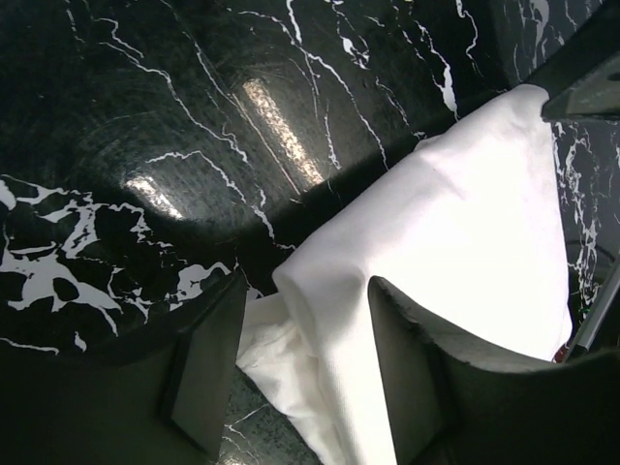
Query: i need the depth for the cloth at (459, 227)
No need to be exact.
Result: 20 cm
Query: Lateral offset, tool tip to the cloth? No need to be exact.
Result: 8 cm to the right
